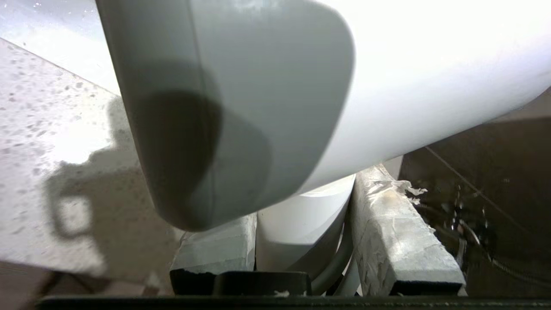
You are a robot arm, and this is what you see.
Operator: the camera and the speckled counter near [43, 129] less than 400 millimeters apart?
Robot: yes
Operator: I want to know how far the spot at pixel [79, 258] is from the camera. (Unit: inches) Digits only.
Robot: 8.5
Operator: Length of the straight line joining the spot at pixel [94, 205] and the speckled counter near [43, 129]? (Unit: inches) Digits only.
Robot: 2.6
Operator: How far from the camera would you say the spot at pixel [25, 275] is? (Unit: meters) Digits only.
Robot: 0.197
